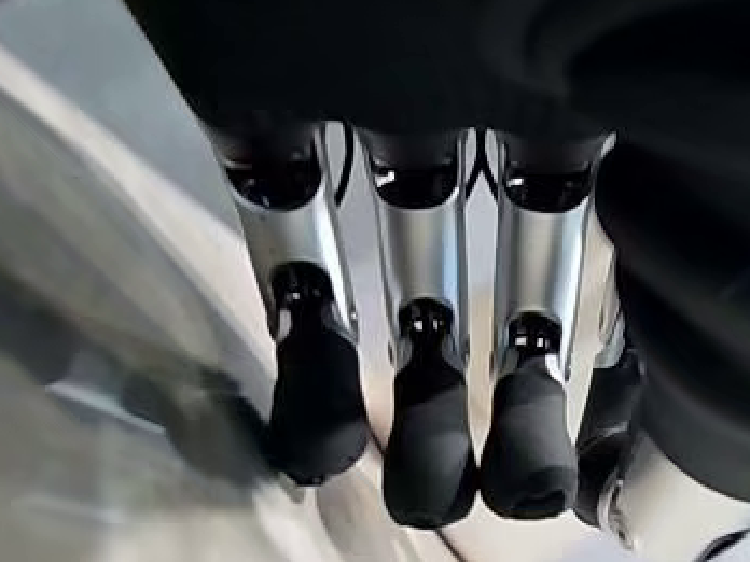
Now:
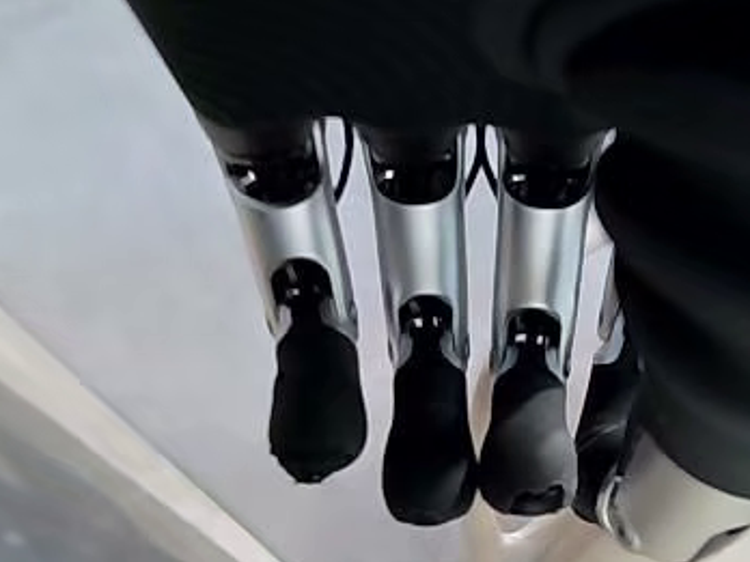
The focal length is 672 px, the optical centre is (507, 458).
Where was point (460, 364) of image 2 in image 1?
on the gripper
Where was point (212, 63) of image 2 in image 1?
on the gripper
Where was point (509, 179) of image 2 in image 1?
on the gripper
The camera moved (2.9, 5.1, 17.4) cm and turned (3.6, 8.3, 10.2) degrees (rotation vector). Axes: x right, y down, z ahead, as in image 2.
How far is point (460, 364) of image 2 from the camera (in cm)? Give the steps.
In image 1: it moves with the camera, so can't triangulate
Estimated depth ≈ 13.3 cm
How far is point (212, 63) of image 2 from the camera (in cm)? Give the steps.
In image 1: it moves with the camera, so can't triangulate
Estimated depth ≈ 7.5 cm
